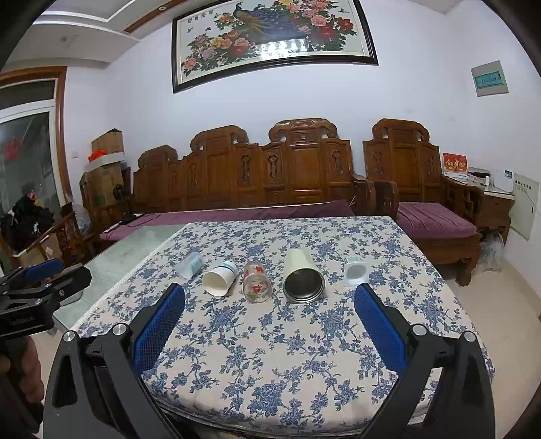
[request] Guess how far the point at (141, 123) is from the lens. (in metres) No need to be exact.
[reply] 1.7 m
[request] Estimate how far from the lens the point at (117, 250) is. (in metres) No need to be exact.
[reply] 0.8 m
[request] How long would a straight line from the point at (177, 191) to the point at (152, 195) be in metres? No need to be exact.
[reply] 0.3 m
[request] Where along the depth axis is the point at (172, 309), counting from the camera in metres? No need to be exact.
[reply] 0.1 m
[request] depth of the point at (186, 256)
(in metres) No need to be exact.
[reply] 0.7 m
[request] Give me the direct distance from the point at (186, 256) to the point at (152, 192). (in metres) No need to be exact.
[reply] 1.5 m
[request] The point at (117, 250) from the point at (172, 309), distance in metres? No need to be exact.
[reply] 1.0 m
